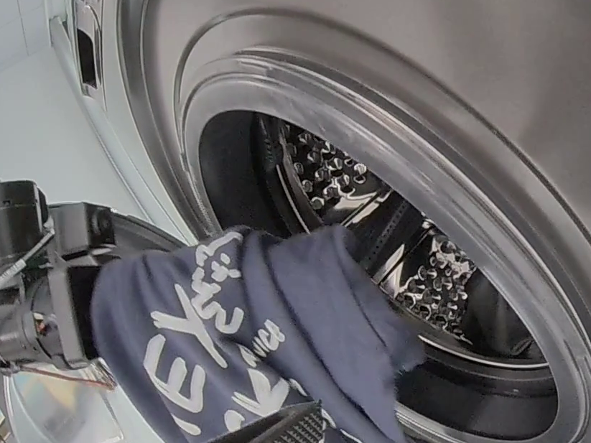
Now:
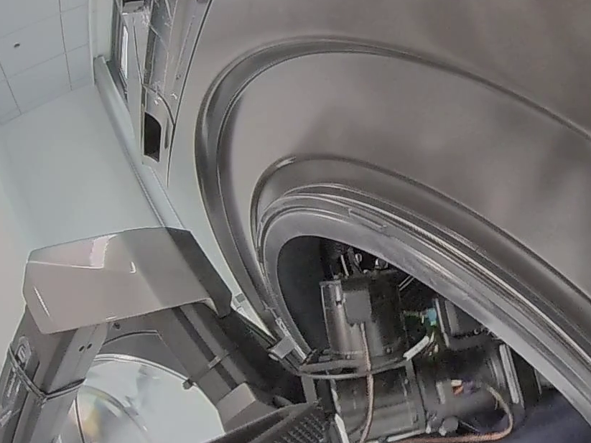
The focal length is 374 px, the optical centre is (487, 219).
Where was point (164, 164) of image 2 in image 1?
[100, 84]
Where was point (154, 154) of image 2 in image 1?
[92, 80]
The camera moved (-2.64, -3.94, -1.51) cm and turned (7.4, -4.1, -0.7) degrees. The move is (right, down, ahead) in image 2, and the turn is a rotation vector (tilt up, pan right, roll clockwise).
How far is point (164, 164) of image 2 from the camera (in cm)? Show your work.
Same point in image 1: (100, 84)
Lens distortion: too large to triangulate
Estimated depth ≈ 29.7 cm
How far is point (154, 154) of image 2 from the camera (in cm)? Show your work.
Same point in image 1: (92, 80)
Lens distortion: too large to triangulate
Estimated depth ≈ 31.2 cm
